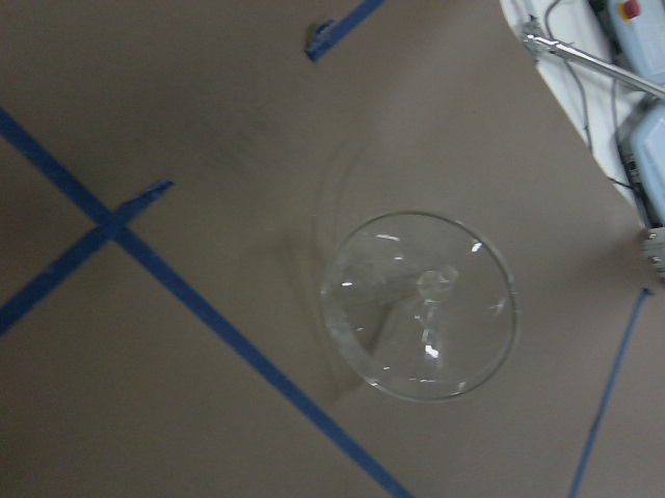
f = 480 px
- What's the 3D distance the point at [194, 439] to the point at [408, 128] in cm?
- 25.9 cm
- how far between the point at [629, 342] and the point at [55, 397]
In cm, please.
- 50.5 cm
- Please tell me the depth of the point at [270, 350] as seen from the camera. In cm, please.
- 28.1 cm
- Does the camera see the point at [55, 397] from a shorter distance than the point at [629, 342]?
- Yep
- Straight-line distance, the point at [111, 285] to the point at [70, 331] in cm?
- 2.8 cm
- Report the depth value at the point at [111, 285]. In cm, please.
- 24.1 cm
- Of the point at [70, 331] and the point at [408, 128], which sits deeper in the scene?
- The point at [408, 128]
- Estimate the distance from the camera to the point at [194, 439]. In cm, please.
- 25.2 cm
